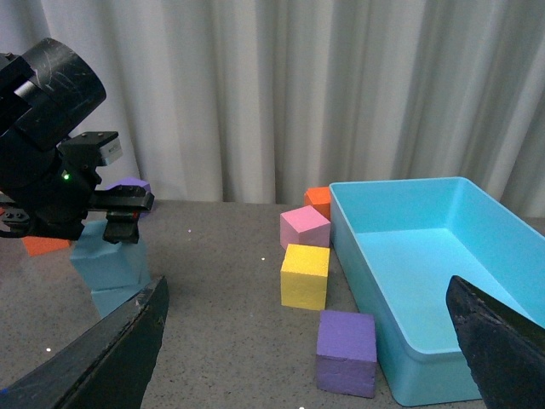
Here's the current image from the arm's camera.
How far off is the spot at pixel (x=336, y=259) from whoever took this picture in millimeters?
538 millimetres
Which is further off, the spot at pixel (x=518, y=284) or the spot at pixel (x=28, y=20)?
The spot at pixel (x=28, y=20)
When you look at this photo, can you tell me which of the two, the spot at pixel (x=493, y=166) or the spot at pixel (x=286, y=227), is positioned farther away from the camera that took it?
The spot at pixel (x=493, y=166)
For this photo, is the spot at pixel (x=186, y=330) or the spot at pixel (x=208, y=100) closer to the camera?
The spot at pixel (x=186, y=330)
